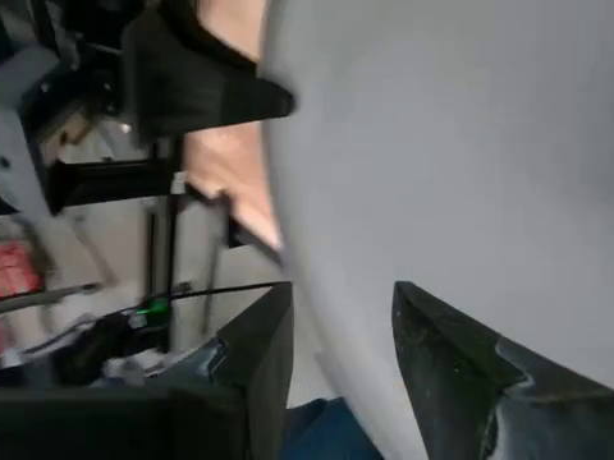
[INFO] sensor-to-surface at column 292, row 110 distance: 21.4 cm
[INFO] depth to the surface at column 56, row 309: 344.2 cm
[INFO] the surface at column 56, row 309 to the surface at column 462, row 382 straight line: 402.6 cm
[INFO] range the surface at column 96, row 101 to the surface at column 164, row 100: 3.2 cm
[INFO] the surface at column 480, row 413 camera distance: 6.5 cm
